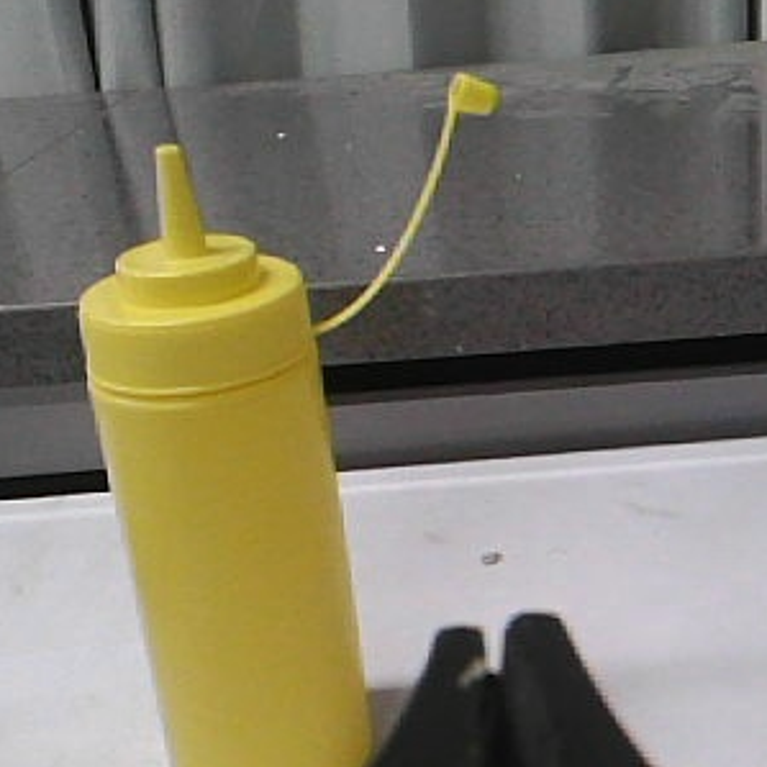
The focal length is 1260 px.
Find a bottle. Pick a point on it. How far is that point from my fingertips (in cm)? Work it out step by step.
Where the fingertips would meet: at (529, 717), depth ≈ 11.7 cm
Bottle: at (201, 347), depth ≈ 32.3 cm
Forward = object depth - fingertip depth = 32.3 - 11.7 = 20.6 cm
Right of the fingertips ≈ -7.9 cm
Down from the fingertips ≈ -3.8 cm
Straight-line distance = √(forward² + right² + down²) = √(20.6² + (-7.9)² + (-3.8)²) = 22.4 cm
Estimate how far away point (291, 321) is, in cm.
33.6
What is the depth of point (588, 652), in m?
0.453
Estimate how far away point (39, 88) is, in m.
1.137
